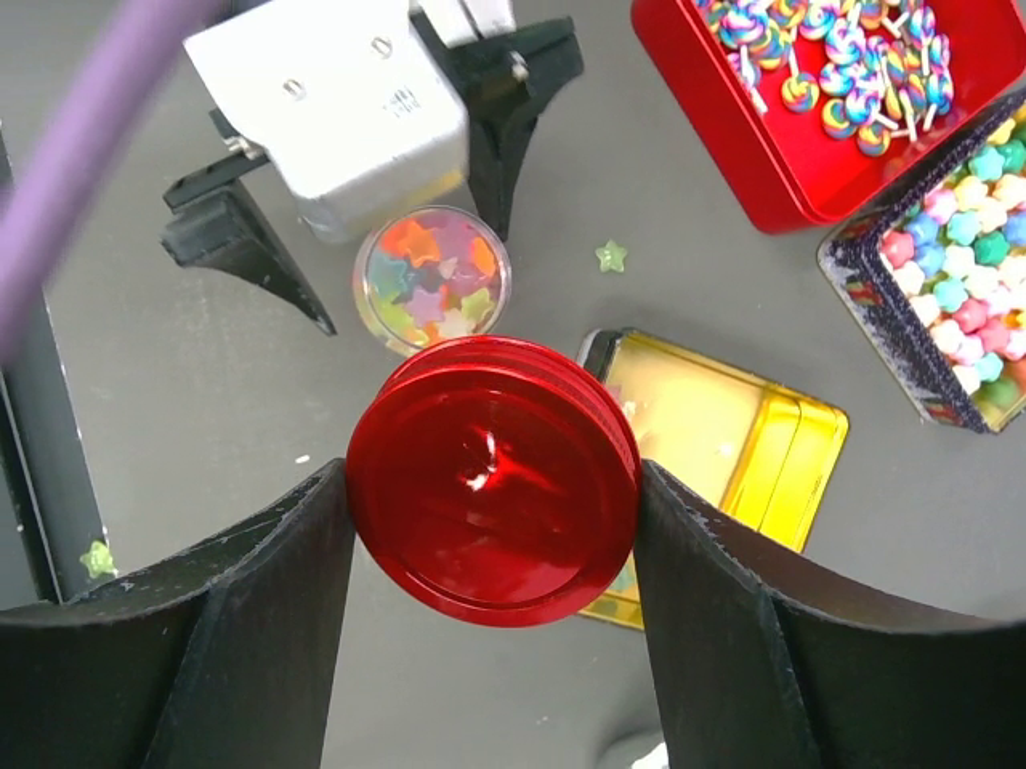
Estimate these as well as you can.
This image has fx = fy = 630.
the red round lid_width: 6.1 centimetres
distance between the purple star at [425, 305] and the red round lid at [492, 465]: 19.1 centimetres
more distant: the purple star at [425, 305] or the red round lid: The purple star
